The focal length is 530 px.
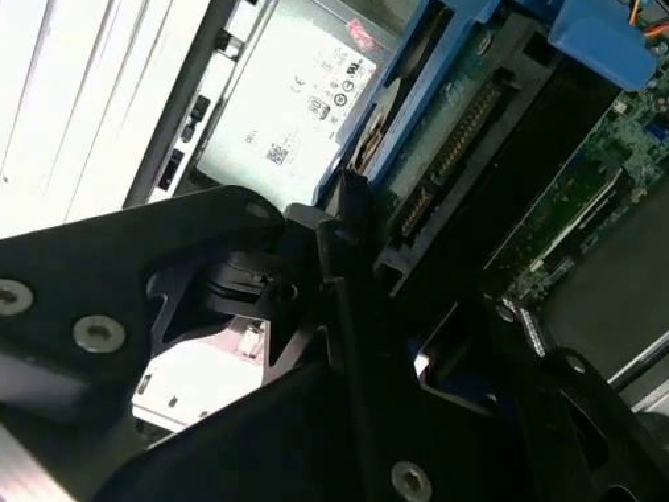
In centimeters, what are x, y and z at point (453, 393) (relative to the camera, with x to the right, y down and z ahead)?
(2.7, 3.2, 11.5)

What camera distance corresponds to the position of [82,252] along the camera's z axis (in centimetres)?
7.9

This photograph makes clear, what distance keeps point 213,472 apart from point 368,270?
0.177 feet

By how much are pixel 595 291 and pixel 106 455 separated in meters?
0.442

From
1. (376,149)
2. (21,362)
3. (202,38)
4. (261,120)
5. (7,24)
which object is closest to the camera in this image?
(21,362)

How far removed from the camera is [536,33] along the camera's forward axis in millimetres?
101

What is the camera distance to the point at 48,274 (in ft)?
0.241

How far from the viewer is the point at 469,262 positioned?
0.119m

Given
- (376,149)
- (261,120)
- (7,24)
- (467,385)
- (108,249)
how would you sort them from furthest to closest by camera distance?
(7,24) → (261,120) → (376,149) → (467,385) → (108,249)

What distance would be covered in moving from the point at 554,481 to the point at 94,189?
500 mm

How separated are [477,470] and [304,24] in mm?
234

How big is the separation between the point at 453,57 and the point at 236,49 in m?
0.155

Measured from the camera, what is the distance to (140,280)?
0.264ft

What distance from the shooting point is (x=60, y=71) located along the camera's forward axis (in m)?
0.439

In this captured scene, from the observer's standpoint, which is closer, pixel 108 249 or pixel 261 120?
pixel 108 249

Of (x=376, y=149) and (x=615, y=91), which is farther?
(x=376, y=149)

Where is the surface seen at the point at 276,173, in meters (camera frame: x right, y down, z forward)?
(-0.032, -0.044, 0.300)

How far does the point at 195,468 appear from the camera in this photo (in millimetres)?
61

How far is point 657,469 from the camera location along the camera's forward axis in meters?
0.091

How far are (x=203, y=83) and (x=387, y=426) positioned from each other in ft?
0.768

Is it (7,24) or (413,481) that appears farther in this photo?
(7,24)

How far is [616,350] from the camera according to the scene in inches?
14.35

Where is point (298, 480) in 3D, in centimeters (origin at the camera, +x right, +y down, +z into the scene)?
(-0.4, 2.9, 6.5)
